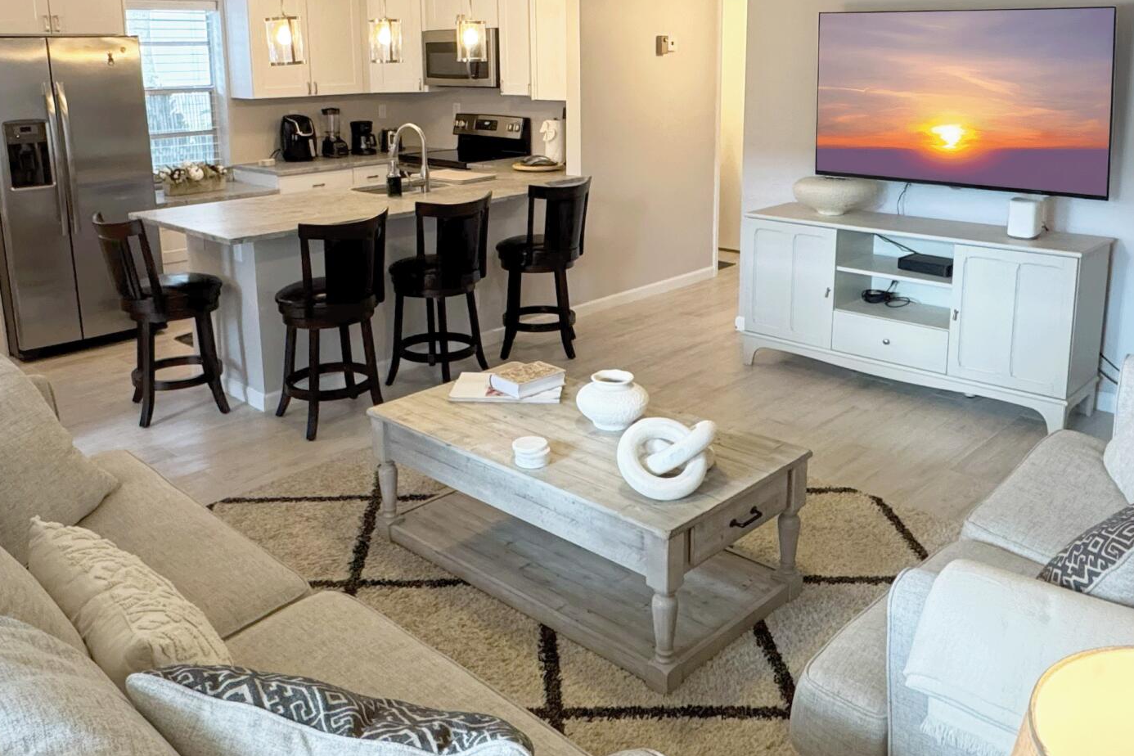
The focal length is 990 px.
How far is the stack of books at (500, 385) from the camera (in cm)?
318.4
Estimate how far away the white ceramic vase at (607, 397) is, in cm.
285.9
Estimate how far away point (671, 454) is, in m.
2.523
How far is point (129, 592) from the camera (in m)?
1.606
